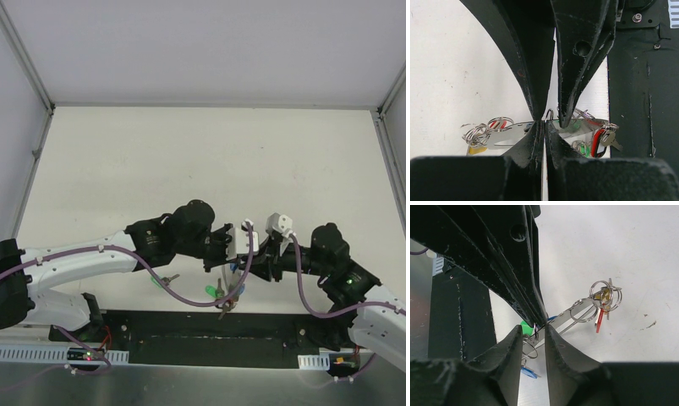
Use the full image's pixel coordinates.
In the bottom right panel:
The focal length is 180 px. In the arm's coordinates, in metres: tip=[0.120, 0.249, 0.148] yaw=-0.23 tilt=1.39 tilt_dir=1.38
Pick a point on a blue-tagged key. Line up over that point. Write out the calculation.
Blue-tagged key: at (529, 372)
Spot straight below the gripper: (533, 328)
Gap right in the picture ≈ -0.035 m
Gap up in the picture ≈ -0.013 m
Picture right, in the arm's axes = (cos(yaw), sin(yaw)) = (cos(-0.23), sin(-0.23)) = (0.974, -0.228)
Picture up, in the arm's axes = (-sin(yaw), cos(yaw)) = (0.228, 0.974)
Move = gap right × picture right + gap up × picture up = -0.035 × (0.974, -0.228) + (-0.013) × (0.228, 0.974) = (-0.037, -0.005) m
New position = tip + move = (0.120, 0.249) + (-0.037, -0.005) = (0.083, 0.244) m
Length of the move = √((-0.037)² + (-0.005)²) = 0.037 m
Lined up before the move (within 0.02 m)? 0.037 ≥ 0.02, so no
